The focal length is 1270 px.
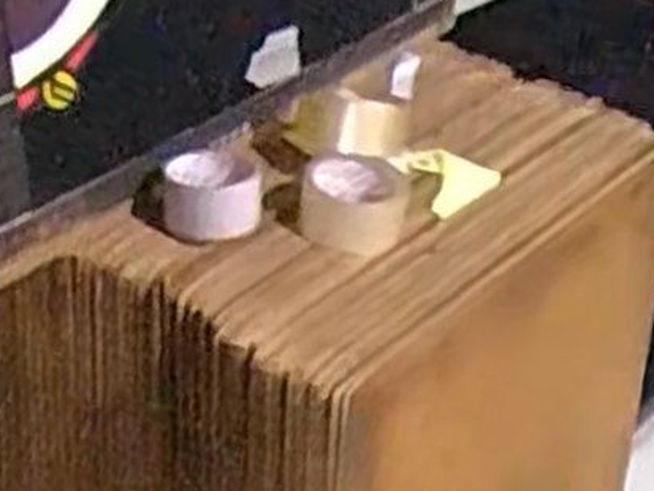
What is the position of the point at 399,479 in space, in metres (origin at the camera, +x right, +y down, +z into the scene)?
(0.058, 0.187, 1.033)

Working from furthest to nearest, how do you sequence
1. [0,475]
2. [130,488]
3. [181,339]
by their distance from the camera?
[0,475] → [130,488] → [181,339]

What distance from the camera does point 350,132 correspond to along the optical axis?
48.06 inches

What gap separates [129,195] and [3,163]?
0.159 metres

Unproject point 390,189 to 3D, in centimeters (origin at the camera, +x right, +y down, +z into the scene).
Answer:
(5.4, -4.8, 109.8)

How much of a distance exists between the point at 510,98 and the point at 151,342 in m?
0.565

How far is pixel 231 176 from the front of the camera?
1.090 m

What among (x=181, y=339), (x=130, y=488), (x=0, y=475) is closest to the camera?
(x=181, y=339)

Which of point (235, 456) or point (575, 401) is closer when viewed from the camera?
point (235, 456)

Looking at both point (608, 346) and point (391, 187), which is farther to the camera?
point (608, 346)

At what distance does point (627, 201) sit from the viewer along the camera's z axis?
131.2cm

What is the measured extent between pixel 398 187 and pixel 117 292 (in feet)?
0.845

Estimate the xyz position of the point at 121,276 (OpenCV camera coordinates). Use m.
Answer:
(-0.172, 0.026, 1.053)

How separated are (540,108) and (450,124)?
0.098 meters

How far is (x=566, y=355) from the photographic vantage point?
115.5cm

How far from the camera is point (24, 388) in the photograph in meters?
1.204

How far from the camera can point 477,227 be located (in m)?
1.187

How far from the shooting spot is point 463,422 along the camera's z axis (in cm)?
105.2

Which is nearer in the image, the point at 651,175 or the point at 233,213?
the point at 233,213

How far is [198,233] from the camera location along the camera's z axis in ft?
3.589

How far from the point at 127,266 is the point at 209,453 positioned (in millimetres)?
174

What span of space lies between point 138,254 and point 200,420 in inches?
5.88

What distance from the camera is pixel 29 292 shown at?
111.1cm
